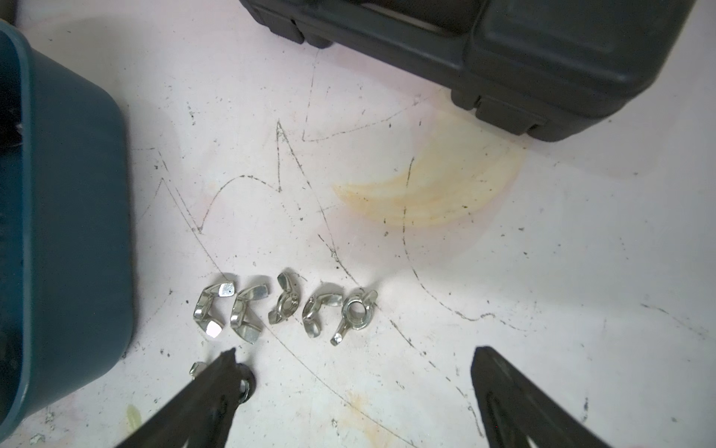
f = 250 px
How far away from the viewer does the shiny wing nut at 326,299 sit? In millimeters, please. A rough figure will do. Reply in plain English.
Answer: 165 mm.
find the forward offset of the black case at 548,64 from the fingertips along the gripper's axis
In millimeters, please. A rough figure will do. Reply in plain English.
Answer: 55 mm or so.
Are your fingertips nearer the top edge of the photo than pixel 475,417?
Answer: Yes.
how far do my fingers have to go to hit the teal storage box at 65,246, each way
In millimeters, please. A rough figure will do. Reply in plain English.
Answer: It needs 179 mm left, 5 mm up and 67 mm forward.
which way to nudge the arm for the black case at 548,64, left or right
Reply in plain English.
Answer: It's right for the black case at 548,64.
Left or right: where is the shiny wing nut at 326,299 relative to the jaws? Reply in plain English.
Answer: Going by the photo, left.
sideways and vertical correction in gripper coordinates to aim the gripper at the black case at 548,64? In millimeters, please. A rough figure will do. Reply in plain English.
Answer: Aligning the claw with the black case at 548,64 in the end effector's frame takes 77 mm right and 95 mm up.
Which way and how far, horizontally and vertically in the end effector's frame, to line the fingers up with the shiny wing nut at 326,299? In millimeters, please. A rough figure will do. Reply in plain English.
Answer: The sideways and vertical offset from the gripper's axis to the shiny wing nut at 326,299 is 19 mm left and 30 mm down.
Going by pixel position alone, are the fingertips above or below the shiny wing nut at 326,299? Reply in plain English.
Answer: In the image, the fingertips are below the shiny wing nut at 326,299.
